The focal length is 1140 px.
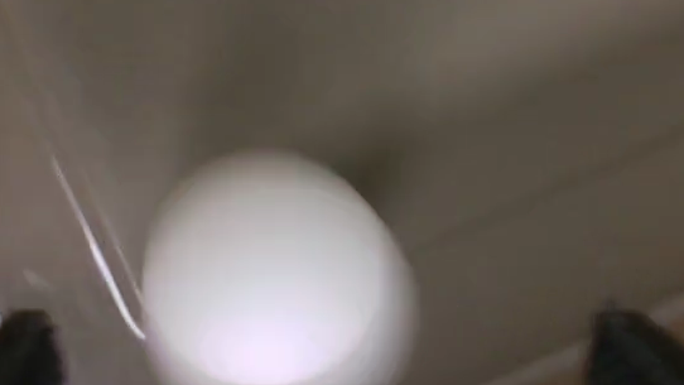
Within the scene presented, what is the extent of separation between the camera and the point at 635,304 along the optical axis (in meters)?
0.228

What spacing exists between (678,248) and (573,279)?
22 mm

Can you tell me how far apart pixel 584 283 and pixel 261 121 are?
0.071 meters

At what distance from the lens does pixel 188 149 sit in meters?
0.204

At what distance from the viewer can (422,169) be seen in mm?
214

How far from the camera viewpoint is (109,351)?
0.207 metres

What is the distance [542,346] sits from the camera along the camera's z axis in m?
0.224

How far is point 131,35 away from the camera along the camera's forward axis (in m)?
0.198

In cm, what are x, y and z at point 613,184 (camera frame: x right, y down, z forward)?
(5.3, -0.2, 22.3)

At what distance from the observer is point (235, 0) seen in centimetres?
20.1

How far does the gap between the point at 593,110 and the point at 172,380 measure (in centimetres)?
9.4

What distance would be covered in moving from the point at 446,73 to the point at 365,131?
0.74 inches

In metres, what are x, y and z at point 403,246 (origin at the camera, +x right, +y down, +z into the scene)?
(0.011, 0.010, 0.215)

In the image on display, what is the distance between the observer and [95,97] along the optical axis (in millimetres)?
199

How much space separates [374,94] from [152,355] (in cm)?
6.3

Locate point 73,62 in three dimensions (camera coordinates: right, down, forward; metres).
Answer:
(-0.047, -0.023, 0.197)

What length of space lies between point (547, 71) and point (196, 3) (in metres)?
0.068

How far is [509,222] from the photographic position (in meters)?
0.220
